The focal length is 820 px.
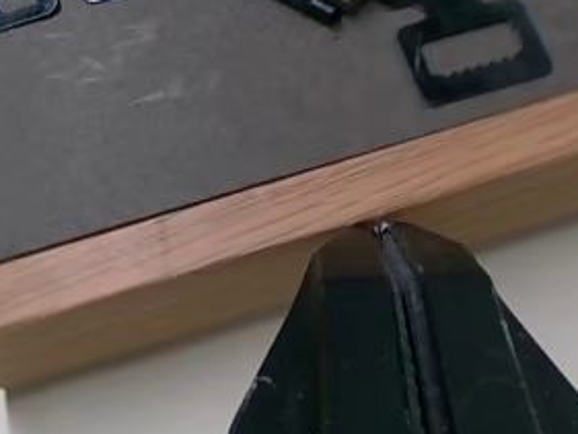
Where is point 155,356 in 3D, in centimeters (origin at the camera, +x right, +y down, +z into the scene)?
(-2.0, 2.1, 12.2)

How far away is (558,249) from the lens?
0.409 feet

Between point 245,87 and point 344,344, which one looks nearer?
point 344,344

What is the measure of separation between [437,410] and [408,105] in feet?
0.188

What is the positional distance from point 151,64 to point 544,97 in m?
0.056

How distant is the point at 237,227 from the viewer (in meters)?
0.104

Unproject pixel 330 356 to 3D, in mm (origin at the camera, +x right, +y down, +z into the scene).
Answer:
(3, 12, 68)

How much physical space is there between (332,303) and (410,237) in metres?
0.016

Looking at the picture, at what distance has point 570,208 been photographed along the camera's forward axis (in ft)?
0.401

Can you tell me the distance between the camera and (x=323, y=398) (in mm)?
65

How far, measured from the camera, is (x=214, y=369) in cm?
12.0

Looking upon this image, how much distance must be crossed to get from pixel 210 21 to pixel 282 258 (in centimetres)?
4.0

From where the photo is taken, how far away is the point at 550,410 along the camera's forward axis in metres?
0.066

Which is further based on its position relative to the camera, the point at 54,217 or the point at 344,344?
the point at 54,217

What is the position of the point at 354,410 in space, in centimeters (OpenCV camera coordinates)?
(0.5, 1.5, 6.4)

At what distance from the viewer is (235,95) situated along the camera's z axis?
4.52 inches

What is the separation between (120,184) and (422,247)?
45 millimetres

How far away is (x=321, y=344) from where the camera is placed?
7.0 cm

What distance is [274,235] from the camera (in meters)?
0.103

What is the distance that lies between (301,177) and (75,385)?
4.8cm
